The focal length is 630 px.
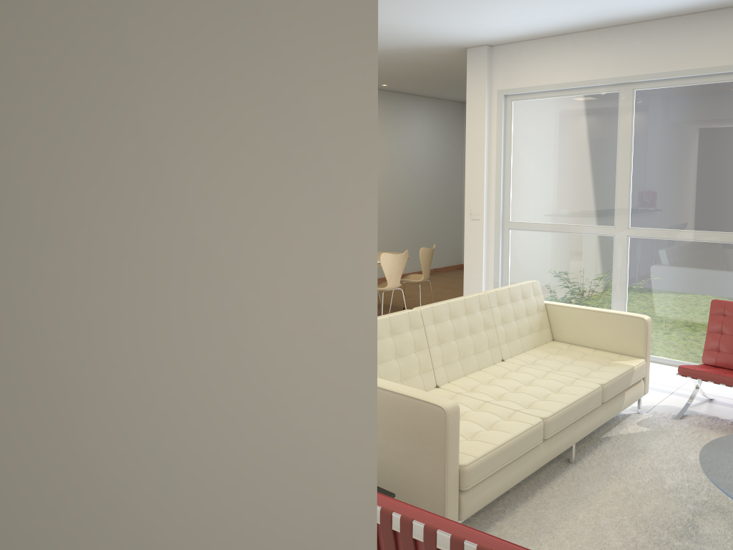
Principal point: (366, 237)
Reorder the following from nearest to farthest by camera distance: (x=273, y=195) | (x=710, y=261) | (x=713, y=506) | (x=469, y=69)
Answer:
(x=273, y=195), (x=713, y=506), (x=710, y=261), (x=469, y=69)

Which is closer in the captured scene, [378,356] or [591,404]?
[378,356]

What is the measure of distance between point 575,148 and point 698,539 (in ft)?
13.7

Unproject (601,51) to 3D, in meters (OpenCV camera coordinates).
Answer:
(2.27, -1.79, 6.13)

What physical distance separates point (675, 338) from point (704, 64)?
2.48 meters

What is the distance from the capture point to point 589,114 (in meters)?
6.32

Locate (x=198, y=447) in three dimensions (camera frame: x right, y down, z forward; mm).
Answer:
(-52, 65, 197)

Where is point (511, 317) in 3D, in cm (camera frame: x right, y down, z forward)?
(108, 60, 472)

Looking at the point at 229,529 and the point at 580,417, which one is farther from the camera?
the point at 580,417

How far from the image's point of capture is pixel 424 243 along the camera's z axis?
37.5 feet

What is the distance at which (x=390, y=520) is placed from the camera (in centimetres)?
178

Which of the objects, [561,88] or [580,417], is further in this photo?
[561,88]

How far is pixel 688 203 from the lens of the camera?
18.9 ft

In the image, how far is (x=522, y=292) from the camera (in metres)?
4.92

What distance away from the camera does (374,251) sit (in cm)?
25

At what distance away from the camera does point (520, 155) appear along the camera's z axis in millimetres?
6867

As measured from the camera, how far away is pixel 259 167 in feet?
0.68

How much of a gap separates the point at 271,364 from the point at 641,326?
488 cm

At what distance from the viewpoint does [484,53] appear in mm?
6902

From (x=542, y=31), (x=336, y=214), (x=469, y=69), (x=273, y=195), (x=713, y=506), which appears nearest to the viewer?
(x=273, y=195)

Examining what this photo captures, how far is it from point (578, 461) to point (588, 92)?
3.81 metres

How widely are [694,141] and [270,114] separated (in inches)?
247

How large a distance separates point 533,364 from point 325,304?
178 inches
